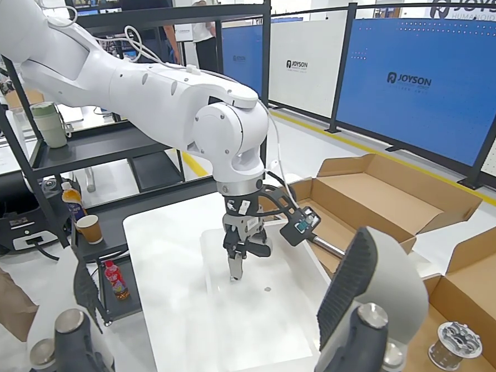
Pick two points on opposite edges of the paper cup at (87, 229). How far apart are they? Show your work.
Physical size ≈ 11.9 cm
Opposite edges: (84, 216), (92, 244)
Apparent size = √((92 − 84)² + (244 − 216)²) = 29 px
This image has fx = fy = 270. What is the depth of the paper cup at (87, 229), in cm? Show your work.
Distance from the camera = focal length × physical size / apparent size = 270 × 11.9 / 29 = 110.8 cm
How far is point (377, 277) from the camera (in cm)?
7.8
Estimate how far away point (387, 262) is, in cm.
8.0
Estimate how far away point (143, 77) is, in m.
0.360
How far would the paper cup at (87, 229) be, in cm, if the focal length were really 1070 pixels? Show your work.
Distance from the camera = focal length × physical size / apparent size = 1070 × 11.9 / 29 = 439.1 cm
